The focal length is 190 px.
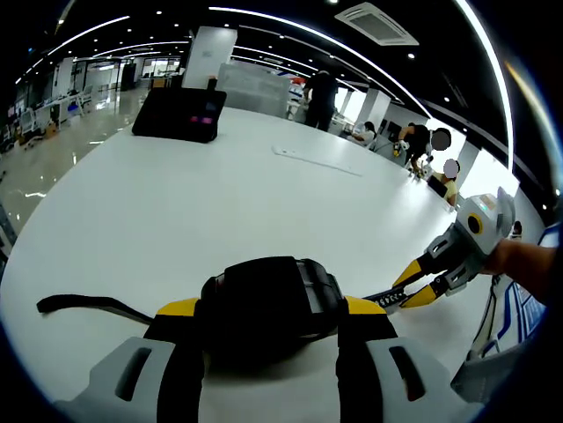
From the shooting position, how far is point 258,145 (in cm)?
48.8

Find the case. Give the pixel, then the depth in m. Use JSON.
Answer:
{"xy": [268, 303], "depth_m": 0.077}

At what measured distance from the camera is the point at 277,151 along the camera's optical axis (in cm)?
49.4

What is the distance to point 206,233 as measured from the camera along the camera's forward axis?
0.21m

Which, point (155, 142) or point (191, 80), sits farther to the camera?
point (191, 80)

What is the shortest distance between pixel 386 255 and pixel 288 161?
313mm

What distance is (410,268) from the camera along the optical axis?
0.20 m

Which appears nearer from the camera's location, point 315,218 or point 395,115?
point 315,218

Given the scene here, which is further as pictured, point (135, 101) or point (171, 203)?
point (135, 101)

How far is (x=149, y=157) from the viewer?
0.977 feet

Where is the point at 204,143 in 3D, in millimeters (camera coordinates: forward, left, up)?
(408, 176, 173)

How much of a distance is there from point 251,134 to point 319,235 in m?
0.43

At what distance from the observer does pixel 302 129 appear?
0.88 meters

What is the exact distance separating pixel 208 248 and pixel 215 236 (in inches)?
0.80

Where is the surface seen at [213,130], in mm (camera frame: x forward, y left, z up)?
(396, 151, 199)

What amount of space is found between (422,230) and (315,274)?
0.53 metres

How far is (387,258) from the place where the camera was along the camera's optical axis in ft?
0.88

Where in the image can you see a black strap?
(84, 303)

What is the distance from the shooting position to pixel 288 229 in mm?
255
